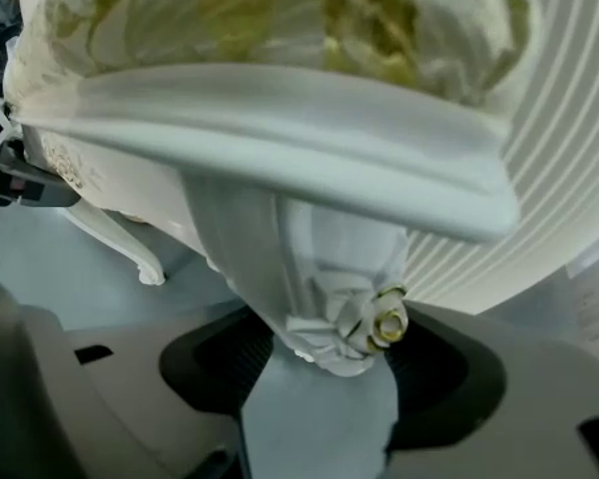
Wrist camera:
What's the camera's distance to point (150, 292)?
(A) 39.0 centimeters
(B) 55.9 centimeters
(A)
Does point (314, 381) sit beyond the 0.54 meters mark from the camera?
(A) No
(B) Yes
(A)
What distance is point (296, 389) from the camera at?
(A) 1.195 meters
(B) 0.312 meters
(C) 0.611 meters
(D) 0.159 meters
(B)
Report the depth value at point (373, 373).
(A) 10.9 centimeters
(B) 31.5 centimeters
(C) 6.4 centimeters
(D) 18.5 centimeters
(B)
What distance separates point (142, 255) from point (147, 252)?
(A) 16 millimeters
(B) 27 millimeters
(A)
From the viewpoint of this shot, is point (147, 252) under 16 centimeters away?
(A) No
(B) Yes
(A)
